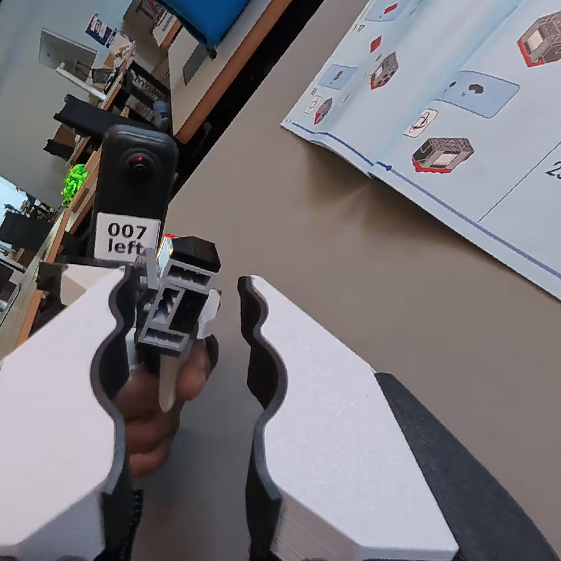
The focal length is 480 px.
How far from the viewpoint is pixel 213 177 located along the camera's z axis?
0.550 metres

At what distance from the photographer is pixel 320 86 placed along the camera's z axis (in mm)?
443

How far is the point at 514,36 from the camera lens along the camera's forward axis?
0.851 feet

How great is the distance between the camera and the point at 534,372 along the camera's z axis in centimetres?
18.0

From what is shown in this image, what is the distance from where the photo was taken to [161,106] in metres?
1.781

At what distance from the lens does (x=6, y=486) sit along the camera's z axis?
6.1 cm

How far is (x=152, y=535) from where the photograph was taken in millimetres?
284

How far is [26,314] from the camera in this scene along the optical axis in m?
1.600

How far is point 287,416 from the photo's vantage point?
0.084 m
